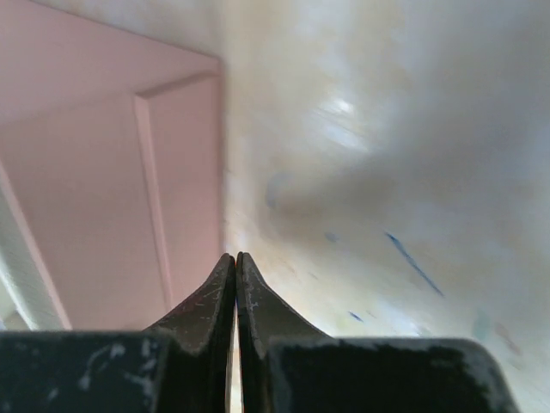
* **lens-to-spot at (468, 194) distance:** 3.8 inches
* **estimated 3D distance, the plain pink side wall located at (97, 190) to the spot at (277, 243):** 2.9 inches
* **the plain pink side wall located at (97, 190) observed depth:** 4.2 inches
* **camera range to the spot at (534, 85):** 3.1 inches
